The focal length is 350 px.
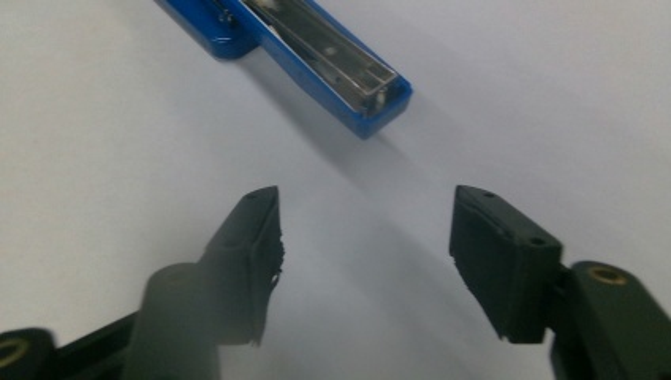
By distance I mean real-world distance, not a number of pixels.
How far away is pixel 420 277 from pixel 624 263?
0.264 feet

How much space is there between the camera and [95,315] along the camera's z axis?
0.401ft

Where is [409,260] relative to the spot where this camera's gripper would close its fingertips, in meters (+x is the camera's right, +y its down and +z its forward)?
(0.019, 0.020, 0.018)

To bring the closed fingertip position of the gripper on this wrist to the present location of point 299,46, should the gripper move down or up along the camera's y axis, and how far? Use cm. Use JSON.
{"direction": "up", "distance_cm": 5.8}

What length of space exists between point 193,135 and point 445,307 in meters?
0.12

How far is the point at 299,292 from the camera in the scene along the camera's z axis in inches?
4.94

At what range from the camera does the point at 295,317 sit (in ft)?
0.40

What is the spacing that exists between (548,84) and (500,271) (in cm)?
13.0

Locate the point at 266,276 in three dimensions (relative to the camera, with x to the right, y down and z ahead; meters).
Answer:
(-0.015, 0.019, 0.077)

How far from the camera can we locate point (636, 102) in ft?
0.52

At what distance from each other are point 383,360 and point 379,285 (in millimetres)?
25

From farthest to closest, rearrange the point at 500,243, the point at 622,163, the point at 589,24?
the point at 589,24, the point at 622,163, the point at 500,243

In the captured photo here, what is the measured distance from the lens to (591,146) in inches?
5.93

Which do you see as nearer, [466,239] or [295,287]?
[466,239]

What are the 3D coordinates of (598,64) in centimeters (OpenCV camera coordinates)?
(13.0, -6.2, 16.7)

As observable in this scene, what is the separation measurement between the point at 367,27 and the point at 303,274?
4.92 inches

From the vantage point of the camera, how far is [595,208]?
0.459 feet

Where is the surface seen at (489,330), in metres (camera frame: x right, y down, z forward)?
(0.055, 0.050, 0.121)

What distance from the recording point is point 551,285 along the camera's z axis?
68 mm

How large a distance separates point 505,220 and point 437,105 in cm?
9.4

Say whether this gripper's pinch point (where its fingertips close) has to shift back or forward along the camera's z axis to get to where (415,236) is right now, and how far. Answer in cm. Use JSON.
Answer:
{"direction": "forward", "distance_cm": 2.1}

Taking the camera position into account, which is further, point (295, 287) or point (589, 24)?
point (589, 24)

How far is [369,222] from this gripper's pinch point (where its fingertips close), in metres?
0.03

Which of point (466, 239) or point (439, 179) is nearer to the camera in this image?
point (466, 239)

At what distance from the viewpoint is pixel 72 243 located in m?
0.13

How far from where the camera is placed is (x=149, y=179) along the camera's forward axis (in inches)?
5.57

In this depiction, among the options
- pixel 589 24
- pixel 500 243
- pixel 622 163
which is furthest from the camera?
pixel 589 24
